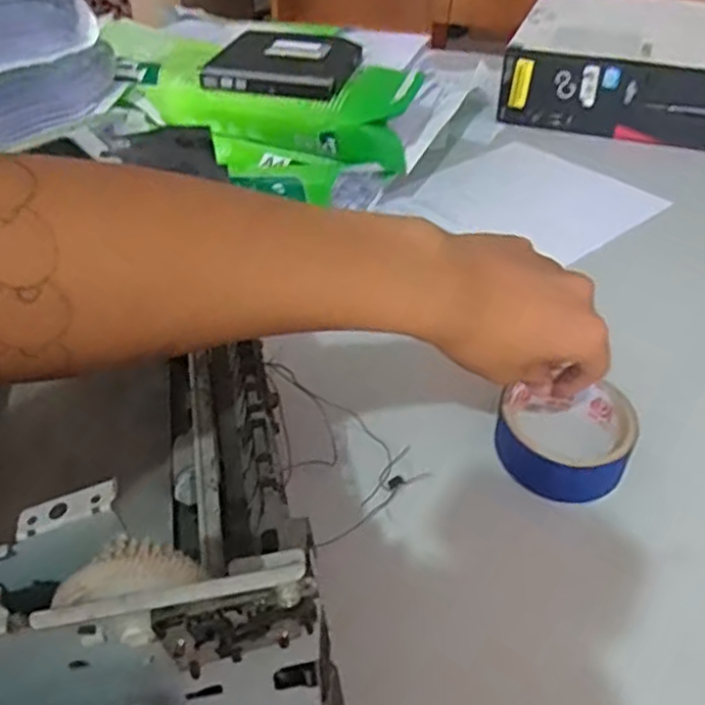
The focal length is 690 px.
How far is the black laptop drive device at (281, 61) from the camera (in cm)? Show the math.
Edge pixels: (210, 60), (353, 73)
Real size ≈ 14.5 cm
Size in the image = √((353 − 210)² + (73 − 60)²) = 144 px
Depth = focal length × real size / size in the image = 690 × 14.5 / 144 = 69.5 cm
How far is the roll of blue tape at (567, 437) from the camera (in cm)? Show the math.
Edge pixels: (494, 438), (638, 438)
Real size ≈ 9.4 cm
Size in the image = 638 − 494 = 144 px
Depth = focal length × real size / size in the image = 690 × 9.4 / 144 = 45.0 cm
